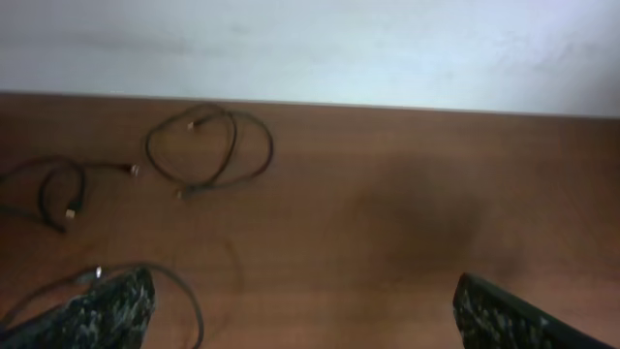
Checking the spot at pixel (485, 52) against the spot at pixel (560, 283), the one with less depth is the spot at pixel (560, 283).
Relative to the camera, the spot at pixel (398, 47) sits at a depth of 630 millimeters.
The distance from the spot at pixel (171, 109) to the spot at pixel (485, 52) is 676 millimeters.
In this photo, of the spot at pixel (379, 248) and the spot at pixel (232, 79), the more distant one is the spot at pixel (232, 79).
